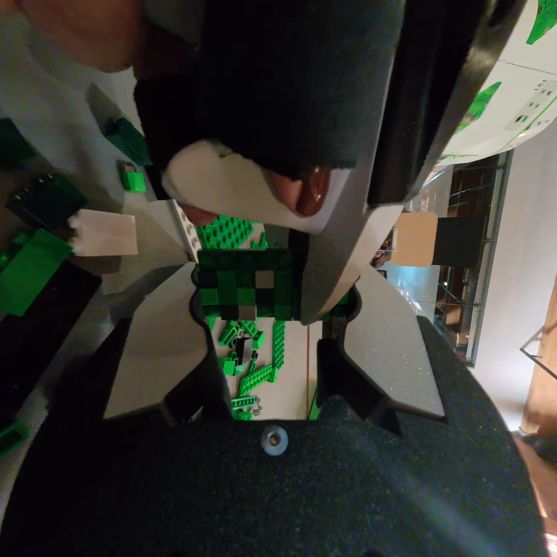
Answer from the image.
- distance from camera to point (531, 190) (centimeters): 282.2
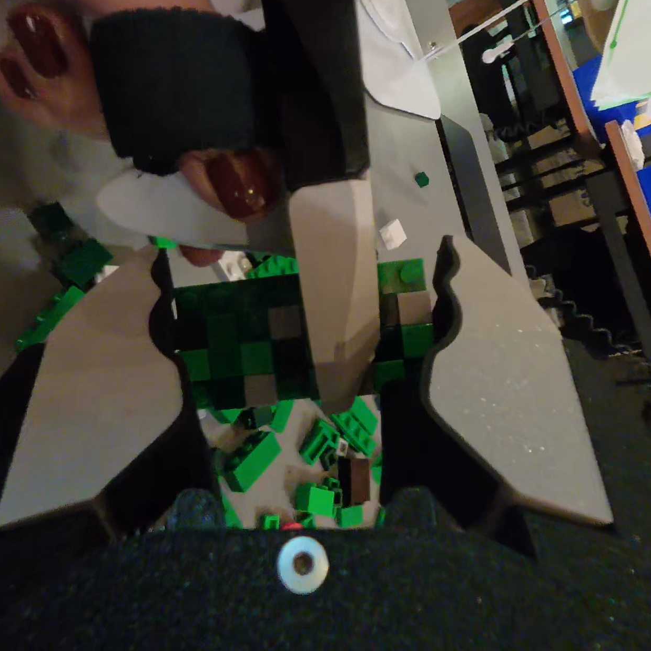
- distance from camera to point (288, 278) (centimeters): 10.9
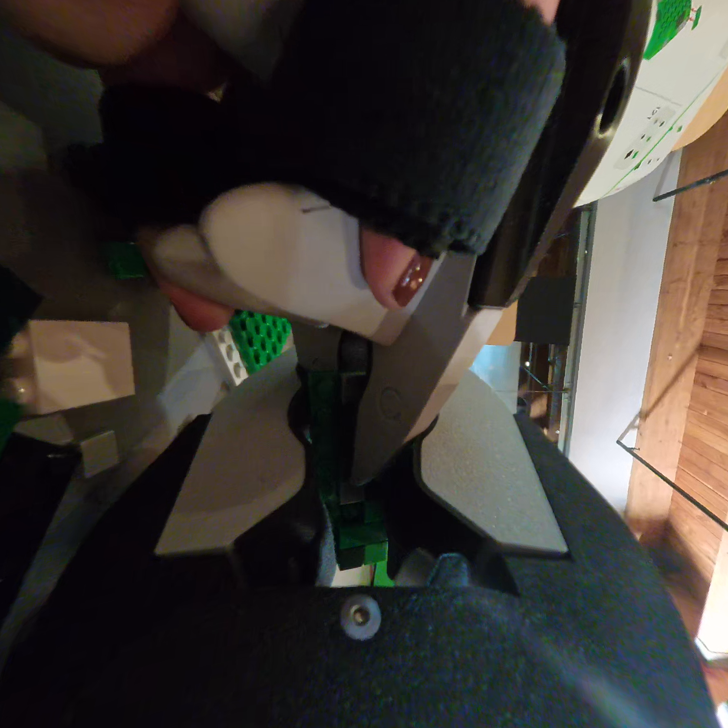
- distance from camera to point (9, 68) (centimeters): 6.3
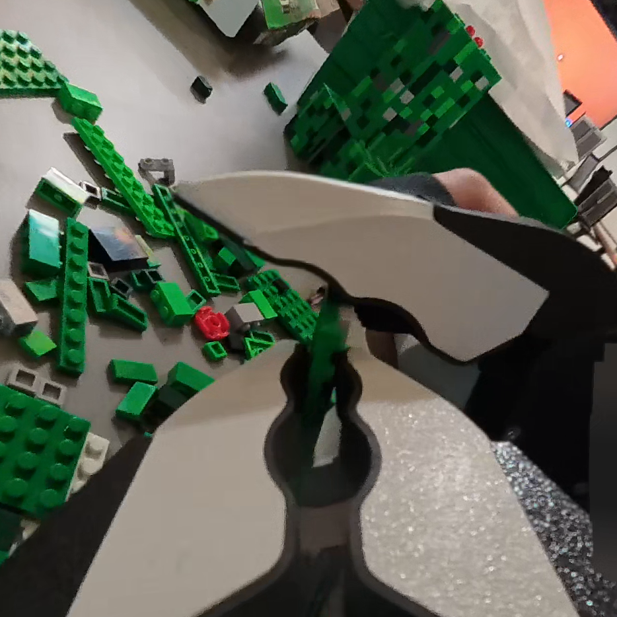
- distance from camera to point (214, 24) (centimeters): 50.6
